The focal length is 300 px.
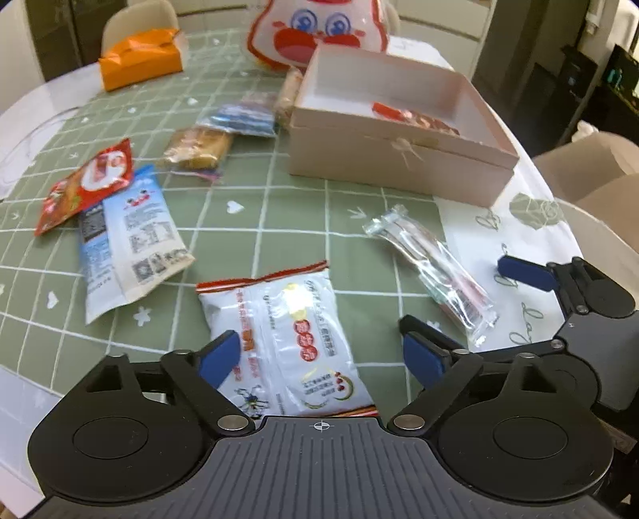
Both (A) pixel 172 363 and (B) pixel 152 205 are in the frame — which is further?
(B) pixel 152 205

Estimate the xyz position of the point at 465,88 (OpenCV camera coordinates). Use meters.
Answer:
(0.190, -0.229, 0.306)

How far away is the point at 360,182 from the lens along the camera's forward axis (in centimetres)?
25.3

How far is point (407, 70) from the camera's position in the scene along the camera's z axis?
0.318m

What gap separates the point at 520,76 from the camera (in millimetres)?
1936

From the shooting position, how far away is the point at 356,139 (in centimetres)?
21.7

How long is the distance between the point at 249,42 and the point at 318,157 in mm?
261

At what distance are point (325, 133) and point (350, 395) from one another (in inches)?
7.27

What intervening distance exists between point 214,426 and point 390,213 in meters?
0.213

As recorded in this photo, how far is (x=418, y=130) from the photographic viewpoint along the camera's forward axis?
0.664ft

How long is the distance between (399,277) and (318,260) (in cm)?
5.8

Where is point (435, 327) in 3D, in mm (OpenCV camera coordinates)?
(78, 42, 189)

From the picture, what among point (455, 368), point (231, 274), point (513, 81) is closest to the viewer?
point (455, 368)

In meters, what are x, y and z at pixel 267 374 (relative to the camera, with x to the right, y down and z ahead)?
(-0.028, 0.059, 0.152)

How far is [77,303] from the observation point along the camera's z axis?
17.4cm

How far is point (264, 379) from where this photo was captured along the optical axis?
0.496ft

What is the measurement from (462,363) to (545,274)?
14.9cm

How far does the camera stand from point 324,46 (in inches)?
11.98

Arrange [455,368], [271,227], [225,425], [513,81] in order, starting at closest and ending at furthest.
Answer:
1. [225,425]
2. [455,368]
3. [271,227]
4. [513,81]

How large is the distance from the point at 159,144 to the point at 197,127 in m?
0.060

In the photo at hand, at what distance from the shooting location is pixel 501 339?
186mm

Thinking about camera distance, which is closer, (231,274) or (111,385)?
(111,385)

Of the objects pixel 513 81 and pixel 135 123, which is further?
pixel 513 81
